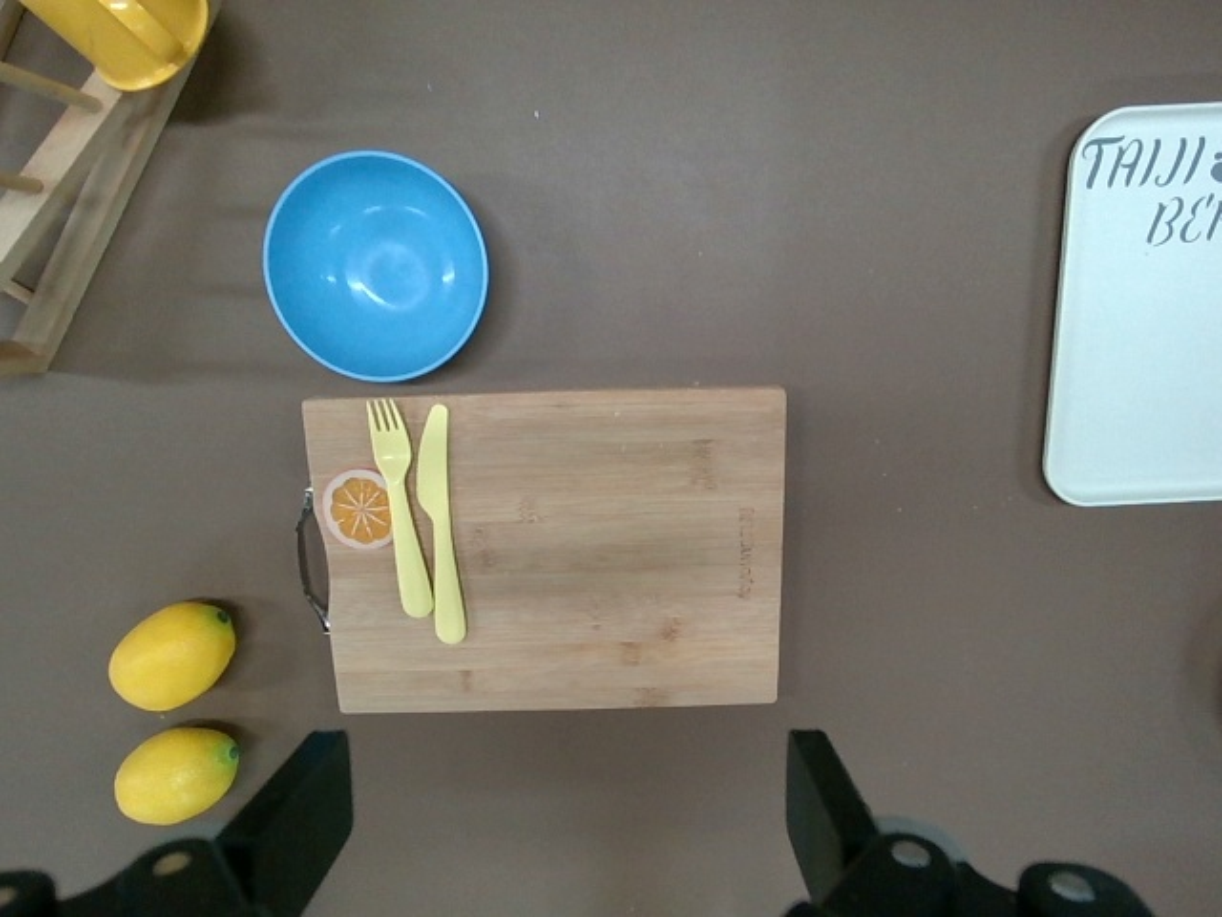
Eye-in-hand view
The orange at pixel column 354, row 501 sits fifty-one centimetres from the camera.
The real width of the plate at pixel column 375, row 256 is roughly thirteen centimetres.
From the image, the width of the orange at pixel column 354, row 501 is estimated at five centimetres.
